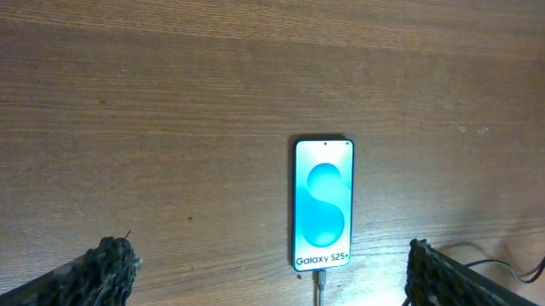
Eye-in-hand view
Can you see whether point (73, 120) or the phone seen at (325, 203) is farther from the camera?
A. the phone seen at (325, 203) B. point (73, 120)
A
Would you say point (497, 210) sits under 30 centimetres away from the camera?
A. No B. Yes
A
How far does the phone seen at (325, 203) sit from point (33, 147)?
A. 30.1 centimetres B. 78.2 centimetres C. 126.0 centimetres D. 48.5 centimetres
A
